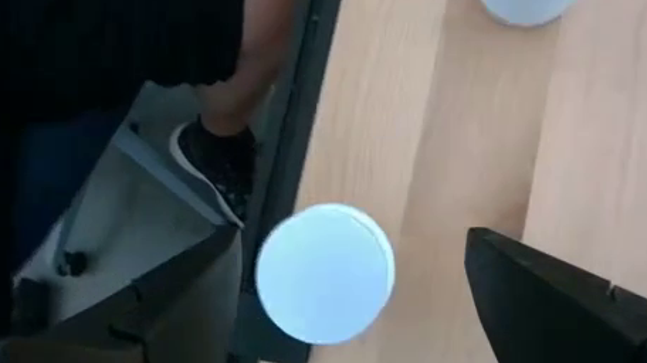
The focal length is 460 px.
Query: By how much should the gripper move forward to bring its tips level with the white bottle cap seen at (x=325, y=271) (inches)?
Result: About 0.3 in along the axis.
